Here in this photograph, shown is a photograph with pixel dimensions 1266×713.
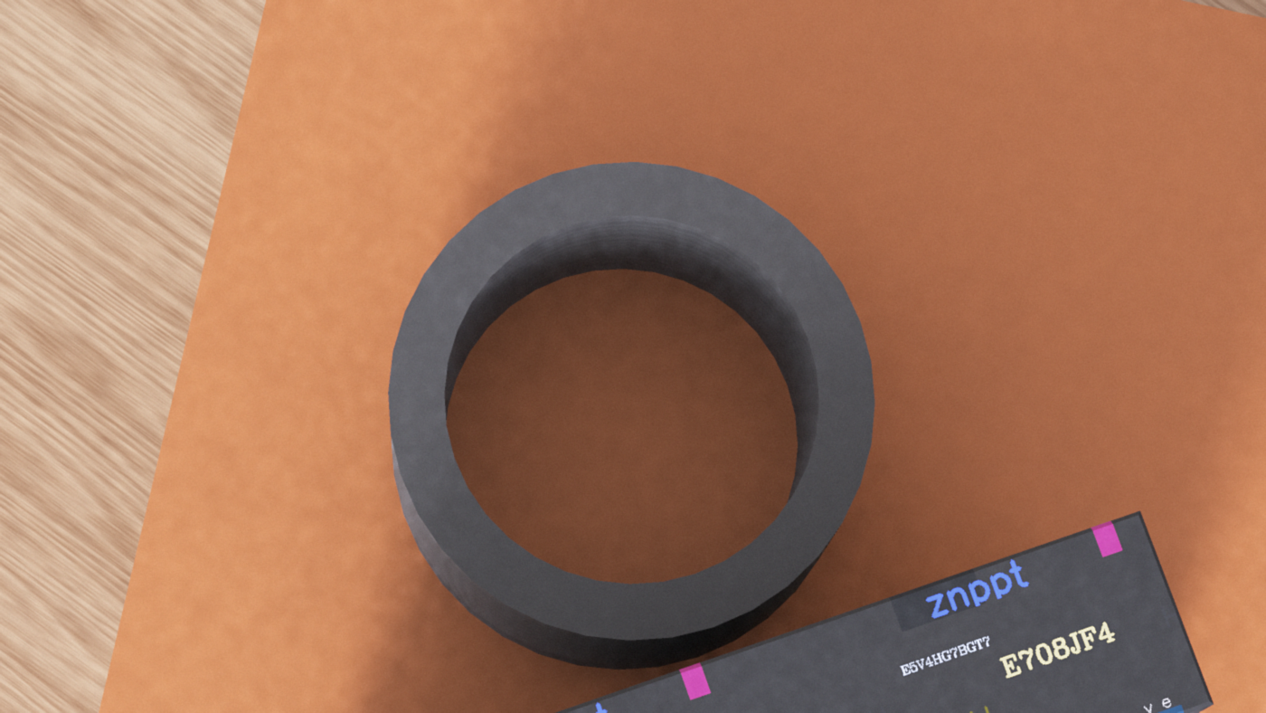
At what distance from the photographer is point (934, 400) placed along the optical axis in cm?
80.6

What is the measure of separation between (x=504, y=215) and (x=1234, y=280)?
0.168 m

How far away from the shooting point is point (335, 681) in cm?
78.7

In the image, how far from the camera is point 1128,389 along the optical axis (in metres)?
0.808

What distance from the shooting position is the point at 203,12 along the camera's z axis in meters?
1.287

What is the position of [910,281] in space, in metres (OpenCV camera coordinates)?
(0.060, -0.016, 0.811)

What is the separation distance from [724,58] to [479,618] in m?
0.135

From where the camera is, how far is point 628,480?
31.46 inches

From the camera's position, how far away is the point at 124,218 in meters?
1.271

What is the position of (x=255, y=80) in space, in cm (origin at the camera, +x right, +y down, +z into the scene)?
(-8.2, -6.0, 81.3)

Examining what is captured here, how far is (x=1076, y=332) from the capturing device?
81.1 cm

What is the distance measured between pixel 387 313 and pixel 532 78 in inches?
2.42

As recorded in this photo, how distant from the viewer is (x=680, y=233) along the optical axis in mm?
770

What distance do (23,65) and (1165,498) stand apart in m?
0.591

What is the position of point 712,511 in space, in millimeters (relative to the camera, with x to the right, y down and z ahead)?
(17, 33, 799)

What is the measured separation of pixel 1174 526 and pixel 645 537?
0.114m

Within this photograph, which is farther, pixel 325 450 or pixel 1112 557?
pixel 325 450

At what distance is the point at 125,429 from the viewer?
49.44 inches

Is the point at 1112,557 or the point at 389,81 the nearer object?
the point at 1112,557

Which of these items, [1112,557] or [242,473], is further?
[242,473]

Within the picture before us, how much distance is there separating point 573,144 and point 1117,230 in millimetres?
120
